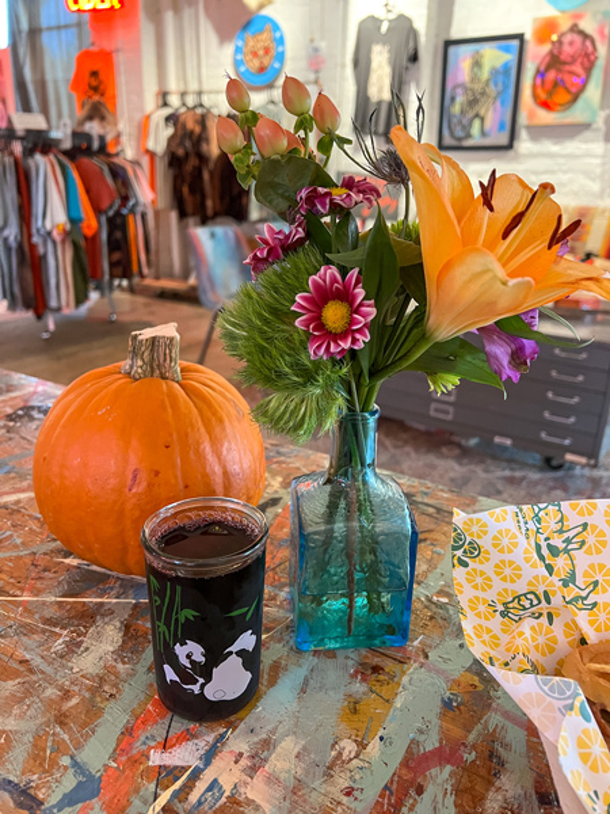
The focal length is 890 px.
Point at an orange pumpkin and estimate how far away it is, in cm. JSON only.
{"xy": [140, 451], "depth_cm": 68.9}
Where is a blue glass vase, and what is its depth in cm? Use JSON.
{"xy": [350, 547], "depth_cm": 61.8}
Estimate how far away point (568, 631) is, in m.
0.584
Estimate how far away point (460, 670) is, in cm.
62.9
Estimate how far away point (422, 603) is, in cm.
69.6
